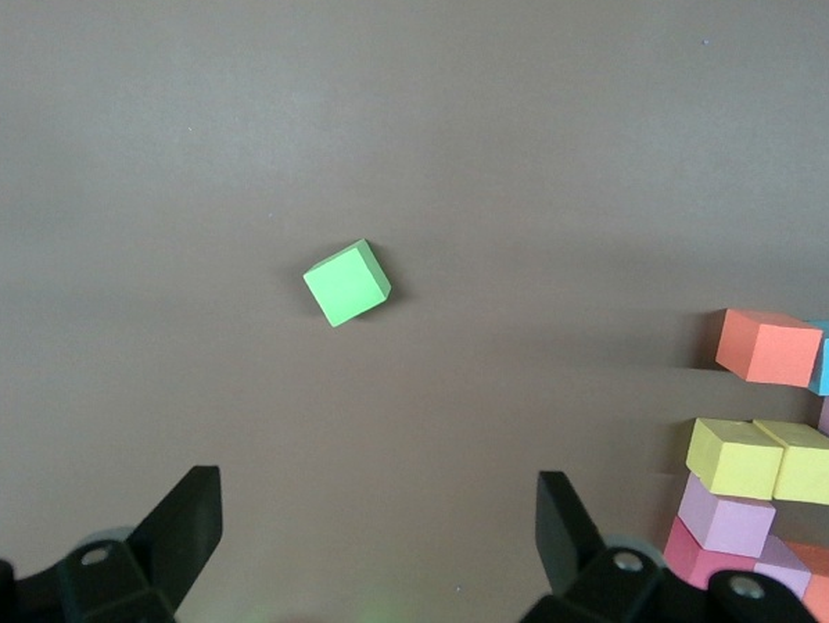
Does the ray from the fingers go within 0.05 meters of the green cube near (347, 283)?
[A] No
[B] Yes
[A] No
What's the remaining forward stroke to the green cube near (347, 283)?
[A] 0.589 meters
[B] 0.217 meters
[C] 0.358 meters
[C] 0.358 meters
